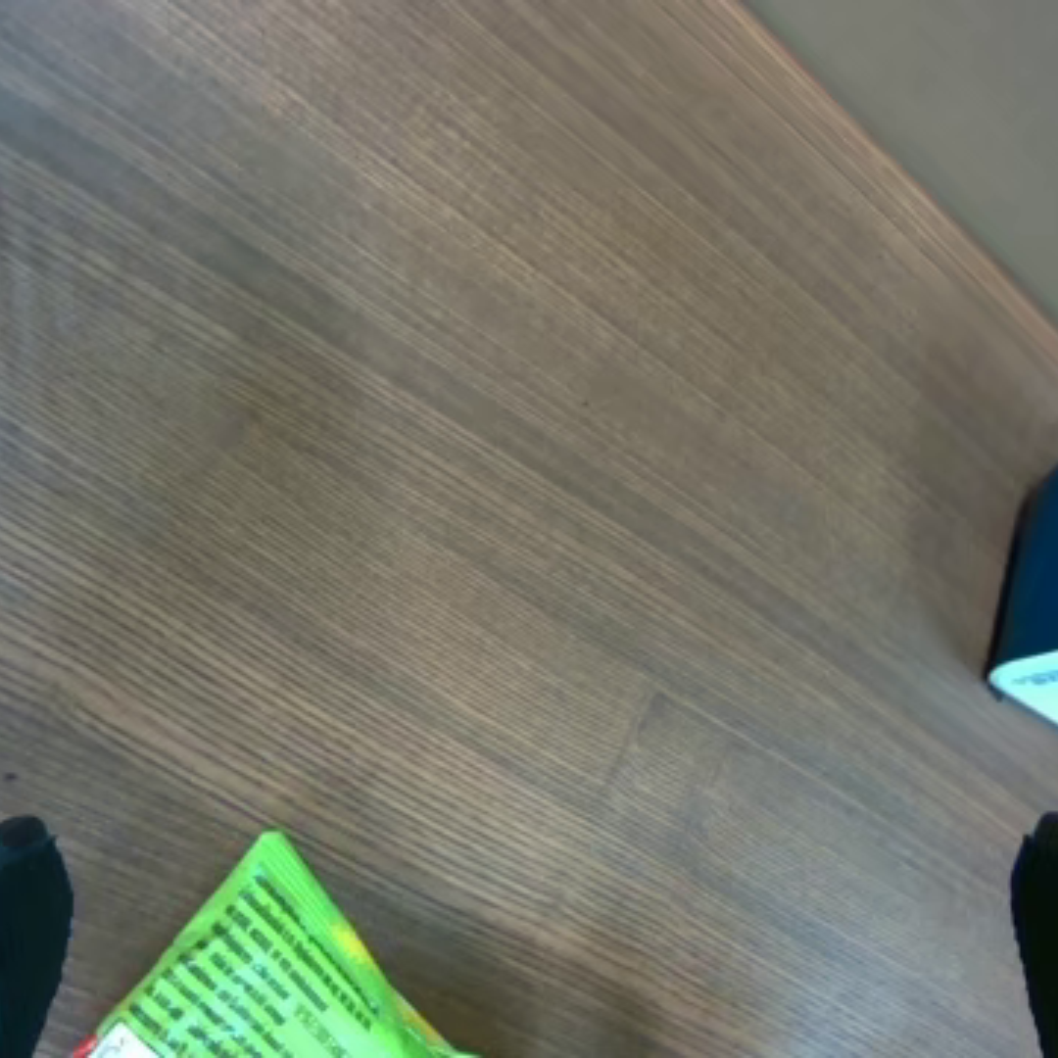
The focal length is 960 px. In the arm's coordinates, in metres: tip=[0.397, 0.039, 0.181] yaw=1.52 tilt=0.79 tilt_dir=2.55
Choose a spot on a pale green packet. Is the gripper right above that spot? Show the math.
Pale green packet: pixel (265, 985)
Spot straight below the gripper: (219, 775)
Offset right in the image ≈ 0.009 m
Offset up in the image ≈ -0.049 m
Image right, in the arm's axes = (cos(yaw), sin(yaw)) = (cos(1.52), sin(1.52)) = (0.051, 0.999)
Image up, in the arm's axes = (-sin(yaw), cos(yaw)) = (-0.999, 0.051)
Move = offset right · image right + offset up · image up = 0.009 · (0.051, 0.999) + (-0.049) · (-0.999, 0.051) = (0.049, 0.006) m
Target = tip + move = (0.397, 0.039) + (0.049, 0.006) = (0.446, 0.045) m
Length of the move = √(0.049² + 0.006²) = 0.049 m
Lined up (within 0.02 m)? 0.049 ≥ 0.02, so no
